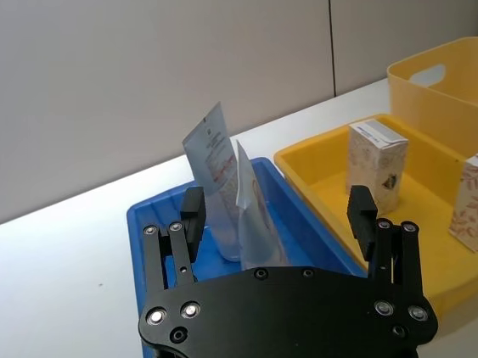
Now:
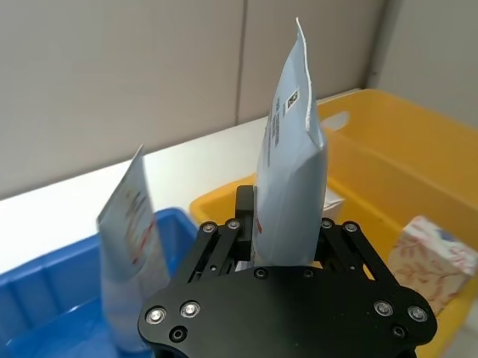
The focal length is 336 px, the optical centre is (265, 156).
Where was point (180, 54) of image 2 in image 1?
[270, 37]
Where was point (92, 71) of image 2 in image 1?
[202, 61]
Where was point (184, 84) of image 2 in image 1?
[278, 63]
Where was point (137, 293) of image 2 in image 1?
[222, 207]
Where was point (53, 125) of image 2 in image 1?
[180, 106]
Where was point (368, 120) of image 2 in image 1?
[473, 72]
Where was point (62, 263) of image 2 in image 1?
[181, 193]
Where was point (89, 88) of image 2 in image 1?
[201, 75]
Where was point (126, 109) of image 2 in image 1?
[231, 90]
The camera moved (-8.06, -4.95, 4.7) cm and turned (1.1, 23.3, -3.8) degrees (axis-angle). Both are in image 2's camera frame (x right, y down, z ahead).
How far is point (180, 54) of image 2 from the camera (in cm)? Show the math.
Same point in image 1: (270, 37)
Lens distortion: small
Corrected for the turn = (270, 37) rotated by (-1.1, -23.3, 3.8) degrees = (135, 31)
Disparity in x = 135 − 180 = -45 px
Pixels from centre = 135 − 265 = -130 px
Depth = (focal length × move right − pixels from centre × move ahead) ÷ disparity = (336 × (-8.06) − (-130) × 4.7) ÷ (-45) = (-2708.16 − (-611)) ÷ (-45) = -2097.16 ÷ (-45) = 46.6 cm
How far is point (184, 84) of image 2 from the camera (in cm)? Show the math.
Same point in image 1: (278, 63)
Lens distortion: small
Corrected for the turn = (278, 63) rotated by (-1.1, -23.3, 3.8) degrees = (142, 60)
Disparity in x = 142 − 184 = -42 px
Pixels from centre = 142 − 265 = -123 px
Depth = (focal length × move right − pixels from centre × move ahead) ÷ disparity = (336 × (-8.06) − (-123) × 4.7) ÷ (-42) = (-2708.16 − (-578.1)) ÷ (-42) = -2130.06 ÷ (-42) = 50.7 cm
